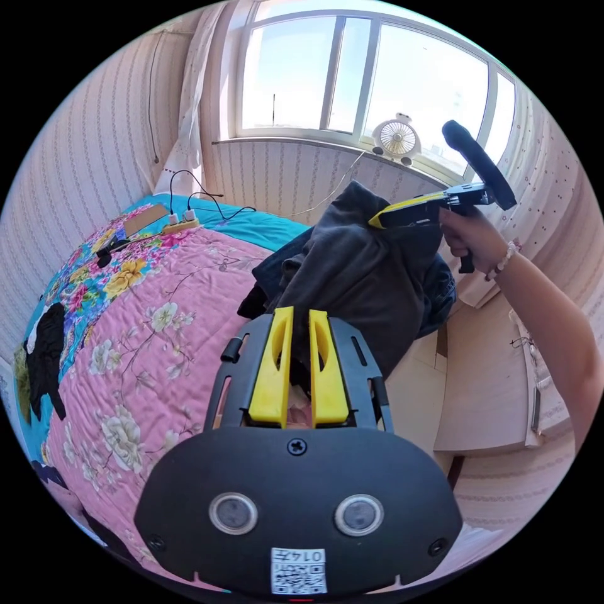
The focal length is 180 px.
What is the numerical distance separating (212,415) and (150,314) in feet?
1.773

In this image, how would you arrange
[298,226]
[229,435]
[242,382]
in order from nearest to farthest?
[229,435] < [242,382] < [298,226]

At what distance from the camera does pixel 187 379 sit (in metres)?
0.321

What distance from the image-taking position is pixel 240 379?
72 mm

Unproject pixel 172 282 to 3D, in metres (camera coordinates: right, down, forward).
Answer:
(-0.434, -0.087, 0.481)

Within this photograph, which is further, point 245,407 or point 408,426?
point 408,426

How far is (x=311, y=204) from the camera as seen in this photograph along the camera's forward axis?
1126 mm

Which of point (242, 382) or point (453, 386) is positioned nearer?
point (242, 382)

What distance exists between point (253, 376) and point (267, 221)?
75.4 centimetres

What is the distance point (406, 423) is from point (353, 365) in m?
1.076

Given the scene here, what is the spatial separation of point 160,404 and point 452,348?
1.625 metres

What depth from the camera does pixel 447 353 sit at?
1062mm

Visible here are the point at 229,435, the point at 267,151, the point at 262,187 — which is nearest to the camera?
the point at 229,435

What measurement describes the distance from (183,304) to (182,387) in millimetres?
240

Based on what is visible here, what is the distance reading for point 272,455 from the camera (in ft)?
0.140

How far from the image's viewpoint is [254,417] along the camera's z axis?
59mm

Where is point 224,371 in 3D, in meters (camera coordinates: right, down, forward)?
(-0.037, 0.029, 0.075)

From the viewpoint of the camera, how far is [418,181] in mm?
699

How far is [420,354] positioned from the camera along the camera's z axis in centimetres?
103.7

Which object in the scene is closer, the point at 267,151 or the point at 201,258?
the point at 201,258

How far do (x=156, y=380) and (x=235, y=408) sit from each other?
425mm

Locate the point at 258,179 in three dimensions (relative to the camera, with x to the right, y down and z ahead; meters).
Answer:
(-0.360, -1.004, 1.136)

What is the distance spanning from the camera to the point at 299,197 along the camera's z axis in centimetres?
112.3
